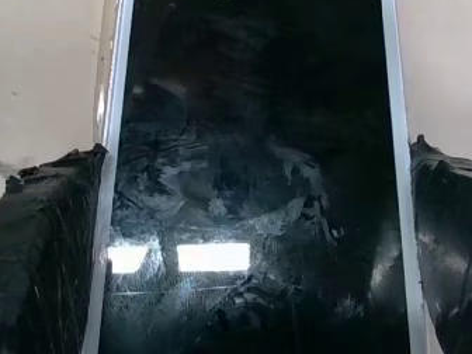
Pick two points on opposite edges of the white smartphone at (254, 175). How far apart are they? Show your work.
Physical size ≈ 5.3 cm
Edge pixels: (104, 175), (408, 175)
Size in the image = 408 - 104 = 304 px
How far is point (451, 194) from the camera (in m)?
0.084
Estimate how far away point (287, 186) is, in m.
0.095
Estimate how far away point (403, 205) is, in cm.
9.4
